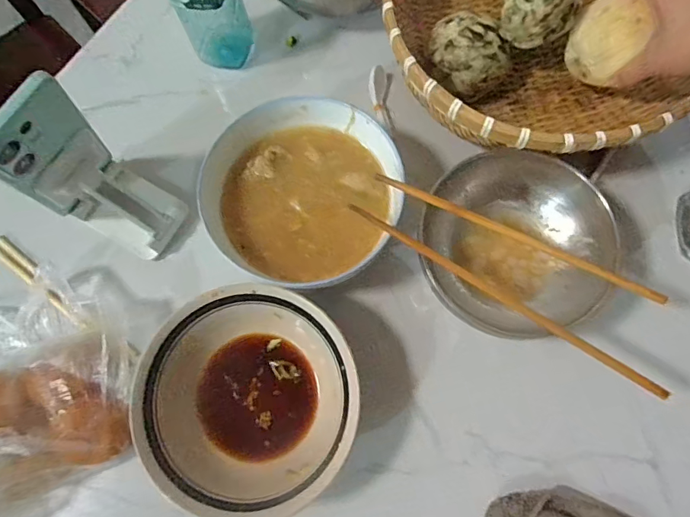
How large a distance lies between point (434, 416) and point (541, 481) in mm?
99

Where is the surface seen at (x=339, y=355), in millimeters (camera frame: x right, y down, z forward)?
(-4, 76, 358)

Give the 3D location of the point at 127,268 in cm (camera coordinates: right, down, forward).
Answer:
(-20.9, 0.9, 43.7)

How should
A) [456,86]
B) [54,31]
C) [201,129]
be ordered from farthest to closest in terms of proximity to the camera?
[54,31], [201,129], [456,86]

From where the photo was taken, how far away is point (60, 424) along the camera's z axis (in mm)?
356

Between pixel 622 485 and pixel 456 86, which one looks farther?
pixel 456 86

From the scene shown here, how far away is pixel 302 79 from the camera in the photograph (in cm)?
58.8

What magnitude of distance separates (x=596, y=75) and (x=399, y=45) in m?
0.19

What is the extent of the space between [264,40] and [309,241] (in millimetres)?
260

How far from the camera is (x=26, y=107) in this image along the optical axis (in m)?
0.30

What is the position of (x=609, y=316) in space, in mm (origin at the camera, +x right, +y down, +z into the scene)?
(242, 53, 416)

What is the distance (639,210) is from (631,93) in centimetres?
12.0

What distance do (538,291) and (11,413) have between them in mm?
440

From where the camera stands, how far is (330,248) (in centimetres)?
40.4

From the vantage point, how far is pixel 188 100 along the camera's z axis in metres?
0.54

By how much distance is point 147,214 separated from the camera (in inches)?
16.49

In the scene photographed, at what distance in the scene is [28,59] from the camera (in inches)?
39.41

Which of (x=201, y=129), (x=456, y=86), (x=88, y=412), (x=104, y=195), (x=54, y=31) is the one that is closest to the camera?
(x=88, y=412)

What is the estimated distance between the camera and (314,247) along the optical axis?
0.41m

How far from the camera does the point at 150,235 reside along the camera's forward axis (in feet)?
1.38

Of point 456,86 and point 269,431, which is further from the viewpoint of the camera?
point 456,86

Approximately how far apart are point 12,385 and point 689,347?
583 millimetres
